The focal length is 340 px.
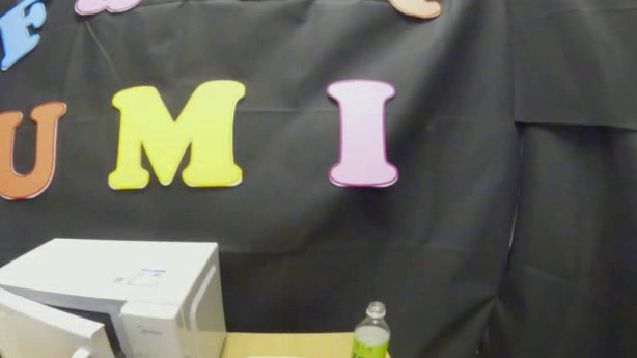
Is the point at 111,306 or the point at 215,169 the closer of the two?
the point at 111,306

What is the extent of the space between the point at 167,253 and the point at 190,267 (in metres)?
0.094

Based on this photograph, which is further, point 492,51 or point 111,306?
point 492,51

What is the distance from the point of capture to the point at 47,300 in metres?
0.350

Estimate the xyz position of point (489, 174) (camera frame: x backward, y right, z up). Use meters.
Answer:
(-0.801, 0.448, 0.032)

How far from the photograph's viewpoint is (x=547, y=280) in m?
0.635

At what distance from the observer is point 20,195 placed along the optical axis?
0.695m

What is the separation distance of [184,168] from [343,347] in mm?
614

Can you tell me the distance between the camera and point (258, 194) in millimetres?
788

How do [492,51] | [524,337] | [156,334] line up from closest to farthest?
[156,334]
[524,337]
[492,51]

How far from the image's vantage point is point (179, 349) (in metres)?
0.349

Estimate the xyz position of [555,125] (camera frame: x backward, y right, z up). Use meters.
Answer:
(-0.649, 0.566, 0.184)

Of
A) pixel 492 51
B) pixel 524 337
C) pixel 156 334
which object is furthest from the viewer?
pixel 492 51

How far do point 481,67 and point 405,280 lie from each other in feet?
2.283

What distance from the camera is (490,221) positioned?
800 millimetres

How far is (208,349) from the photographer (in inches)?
18.71

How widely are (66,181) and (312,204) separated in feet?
2.240

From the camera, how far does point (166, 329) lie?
1.122 feet

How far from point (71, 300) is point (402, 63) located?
888 mm

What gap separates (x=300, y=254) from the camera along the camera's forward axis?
31.45 inches

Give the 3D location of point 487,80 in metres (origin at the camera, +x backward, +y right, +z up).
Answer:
(-0.794, 0.452, 0.328)

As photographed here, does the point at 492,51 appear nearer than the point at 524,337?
No

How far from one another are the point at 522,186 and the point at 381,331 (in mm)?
599
